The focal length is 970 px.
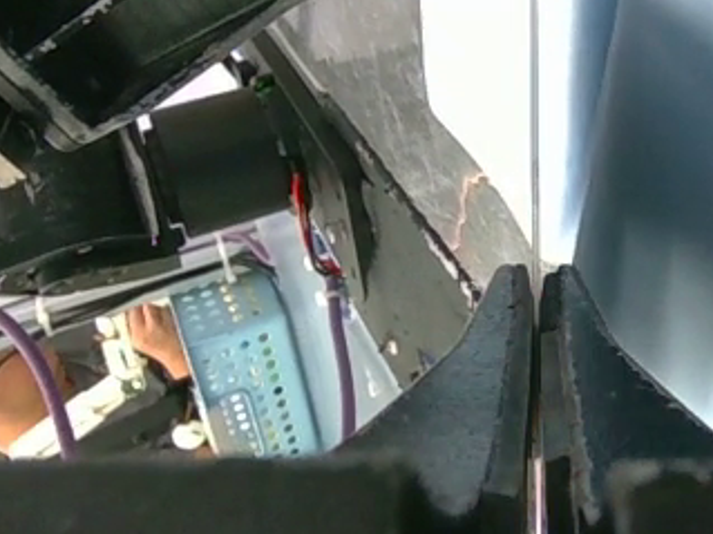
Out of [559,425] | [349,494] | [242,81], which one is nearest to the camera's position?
[349,494]

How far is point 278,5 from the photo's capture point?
8.54 inches

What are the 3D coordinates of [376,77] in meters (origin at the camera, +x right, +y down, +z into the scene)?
(0.007, -0.064, 0.324)

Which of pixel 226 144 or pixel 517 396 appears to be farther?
pixel 226 144

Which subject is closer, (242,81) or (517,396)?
(517,396)

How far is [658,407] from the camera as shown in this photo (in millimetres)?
88

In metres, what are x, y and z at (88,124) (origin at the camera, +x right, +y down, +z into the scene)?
(-0.056, -0.031, 0.221)

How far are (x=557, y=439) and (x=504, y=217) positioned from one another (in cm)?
16.1

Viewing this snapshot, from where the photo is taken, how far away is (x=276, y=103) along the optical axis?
1.492 feet

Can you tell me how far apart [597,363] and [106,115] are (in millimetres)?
153

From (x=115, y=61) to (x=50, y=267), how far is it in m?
0.215

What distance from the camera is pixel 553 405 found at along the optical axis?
94 millimetres

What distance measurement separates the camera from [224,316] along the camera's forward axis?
83.6 cm

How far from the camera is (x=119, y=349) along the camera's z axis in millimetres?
1420

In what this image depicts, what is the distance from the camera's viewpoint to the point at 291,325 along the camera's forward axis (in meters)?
0.840

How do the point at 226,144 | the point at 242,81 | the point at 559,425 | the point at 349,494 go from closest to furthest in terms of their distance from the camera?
the point at 349,494, the point at 559,425, the point at 226,144, the point at 242,81

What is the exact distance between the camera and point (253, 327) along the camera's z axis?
832 mm

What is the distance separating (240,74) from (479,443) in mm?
456

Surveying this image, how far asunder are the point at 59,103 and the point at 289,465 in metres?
0.195

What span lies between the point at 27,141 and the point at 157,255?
0.723 feet

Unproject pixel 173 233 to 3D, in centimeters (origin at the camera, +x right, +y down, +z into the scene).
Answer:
(-7.9, -1.6, 45.5)

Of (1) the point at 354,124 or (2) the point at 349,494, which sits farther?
(1) the point at 354,124

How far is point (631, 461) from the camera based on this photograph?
75 millimetres
